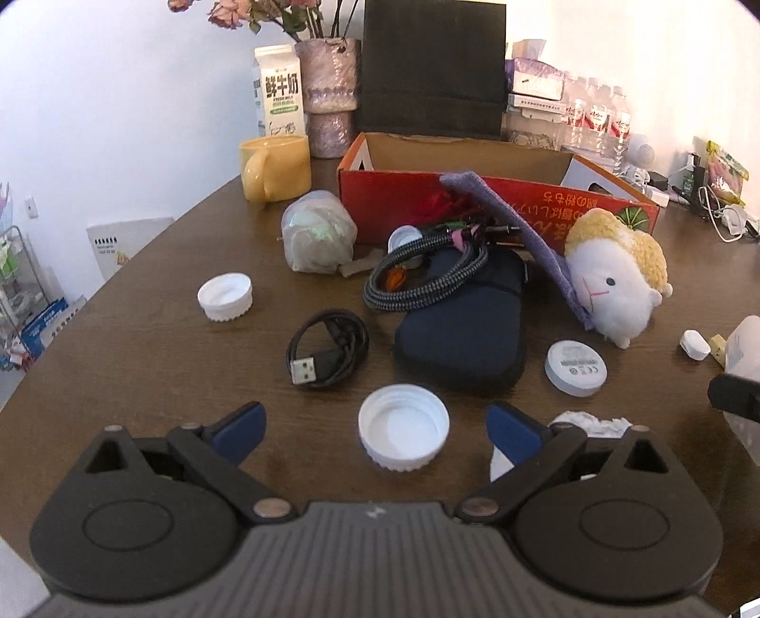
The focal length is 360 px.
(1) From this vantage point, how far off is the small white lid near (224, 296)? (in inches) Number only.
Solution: 9.3
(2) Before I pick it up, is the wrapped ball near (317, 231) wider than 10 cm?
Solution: no
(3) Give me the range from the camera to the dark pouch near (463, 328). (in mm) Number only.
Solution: 190
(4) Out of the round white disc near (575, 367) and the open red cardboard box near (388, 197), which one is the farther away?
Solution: open red cardboard box
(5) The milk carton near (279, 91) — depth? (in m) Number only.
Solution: 0.508
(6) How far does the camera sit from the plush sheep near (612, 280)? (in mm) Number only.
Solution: 196
